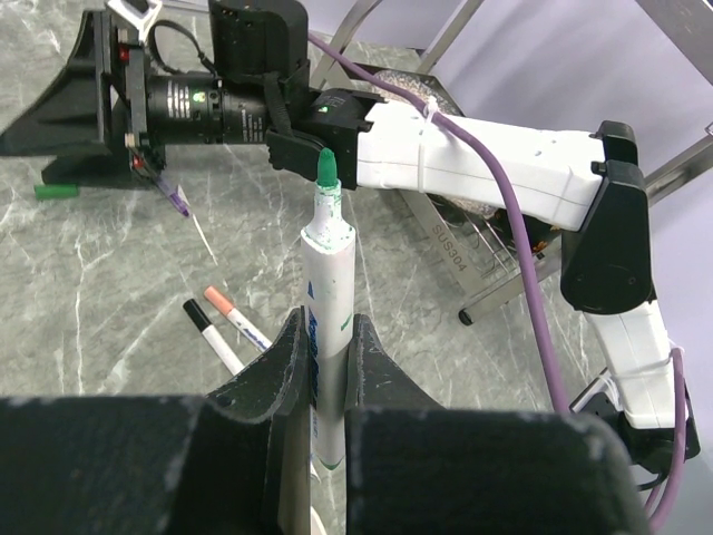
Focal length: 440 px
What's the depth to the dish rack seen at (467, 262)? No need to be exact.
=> 530 millimeters
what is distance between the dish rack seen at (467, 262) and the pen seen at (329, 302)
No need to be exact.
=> 449 millimeters
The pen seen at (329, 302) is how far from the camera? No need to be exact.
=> 104 millimeters
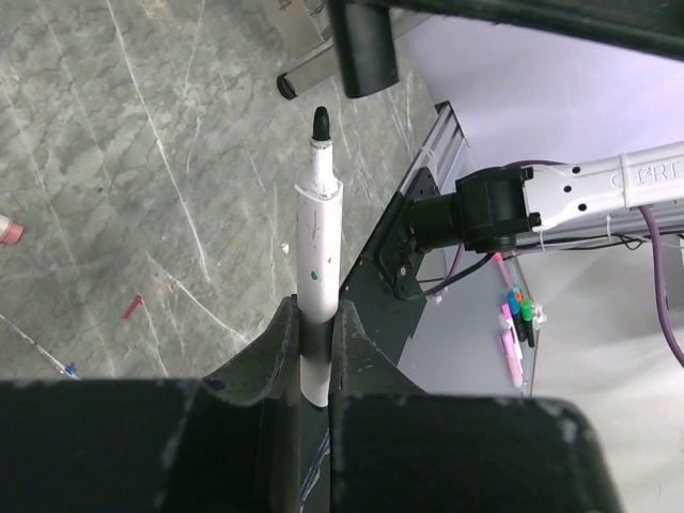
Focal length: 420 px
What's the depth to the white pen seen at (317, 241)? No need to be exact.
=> 112 millimeters
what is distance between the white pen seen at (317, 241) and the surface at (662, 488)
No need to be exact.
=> 1665 millimeters
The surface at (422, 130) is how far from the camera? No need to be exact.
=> 610 millimeters
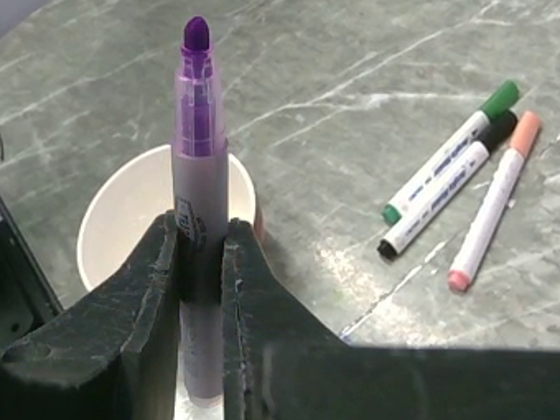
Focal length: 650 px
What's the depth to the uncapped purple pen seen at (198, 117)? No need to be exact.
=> 116 millimeters
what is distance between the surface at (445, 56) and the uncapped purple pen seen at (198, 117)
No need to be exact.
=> 383 millimeters
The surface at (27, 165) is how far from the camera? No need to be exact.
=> 540 millimeters
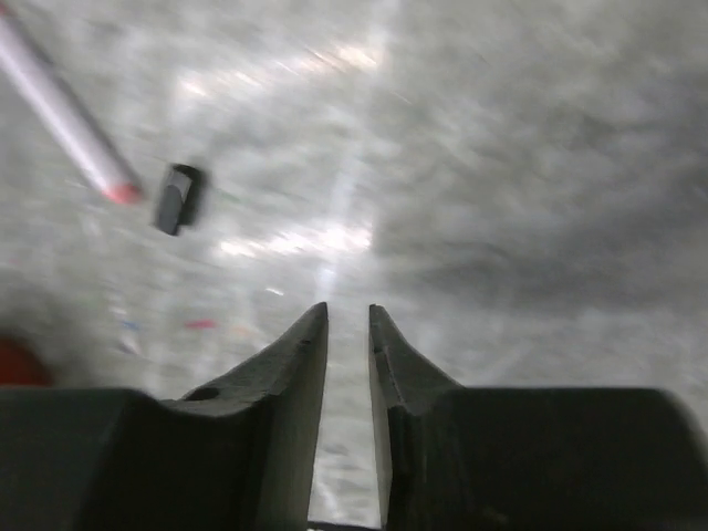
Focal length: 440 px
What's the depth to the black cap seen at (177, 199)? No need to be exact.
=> 194 millimeters
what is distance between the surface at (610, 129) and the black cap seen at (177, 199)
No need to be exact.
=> 175 millimeters
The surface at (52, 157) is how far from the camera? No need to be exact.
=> 207 millimeters
